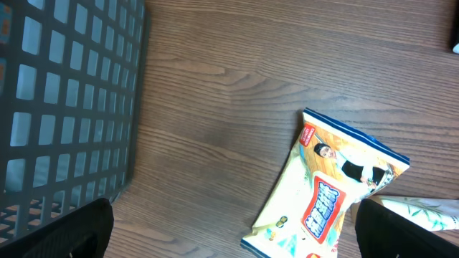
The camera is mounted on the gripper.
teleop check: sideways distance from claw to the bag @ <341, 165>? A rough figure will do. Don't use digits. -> Right by one hundred thirty-six millimetres.
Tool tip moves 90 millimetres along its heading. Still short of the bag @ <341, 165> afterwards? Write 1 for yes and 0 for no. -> 1
